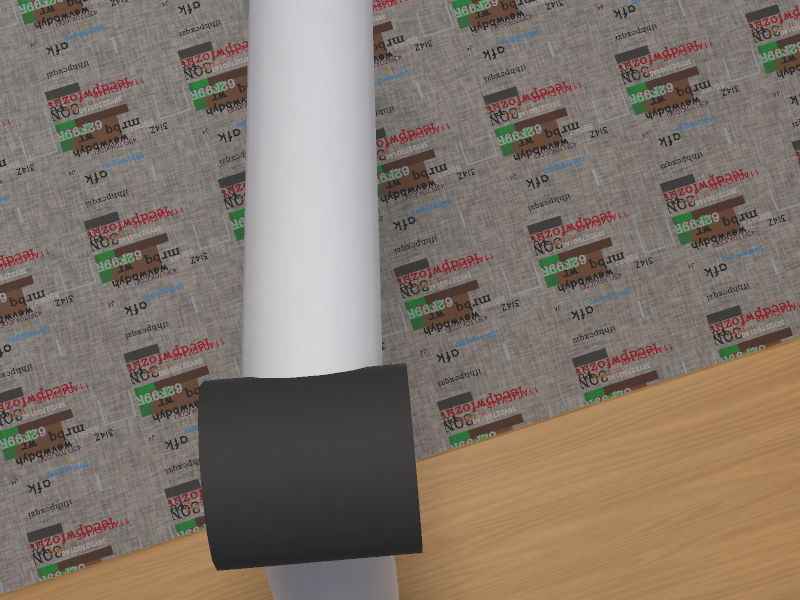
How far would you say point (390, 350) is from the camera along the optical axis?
2.170 meters

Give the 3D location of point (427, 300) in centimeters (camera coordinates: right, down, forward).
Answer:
(3.2, 0.1, 217.9)

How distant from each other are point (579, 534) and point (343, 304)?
1.696ft

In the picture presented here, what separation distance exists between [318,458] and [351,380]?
39mm

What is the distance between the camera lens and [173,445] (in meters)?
2.154

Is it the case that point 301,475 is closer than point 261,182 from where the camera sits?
Yes

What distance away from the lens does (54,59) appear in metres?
2.226

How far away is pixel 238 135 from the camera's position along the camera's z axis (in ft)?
7.252

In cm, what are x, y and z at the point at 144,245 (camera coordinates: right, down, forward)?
(-30.0, -6.4, 219.0)

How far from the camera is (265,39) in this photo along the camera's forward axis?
883 mm

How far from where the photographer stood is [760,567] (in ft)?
4.139

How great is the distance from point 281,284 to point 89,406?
4.601ft

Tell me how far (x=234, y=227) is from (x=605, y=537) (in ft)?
3.336

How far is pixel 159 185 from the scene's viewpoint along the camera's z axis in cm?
220.2

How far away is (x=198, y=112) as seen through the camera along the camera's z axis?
221.5cm

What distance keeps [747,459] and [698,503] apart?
4.5cm

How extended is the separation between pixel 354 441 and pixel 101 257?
1.486 metres

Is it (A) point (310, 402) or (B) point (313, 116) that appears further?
(B) point (313, 116)

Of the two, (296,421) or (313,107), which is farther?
(313,107)

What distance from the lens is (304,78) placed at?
0.860 meters

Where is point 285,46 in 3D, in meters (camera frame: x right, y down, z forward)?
(-0.054, -0.119, 0.873)
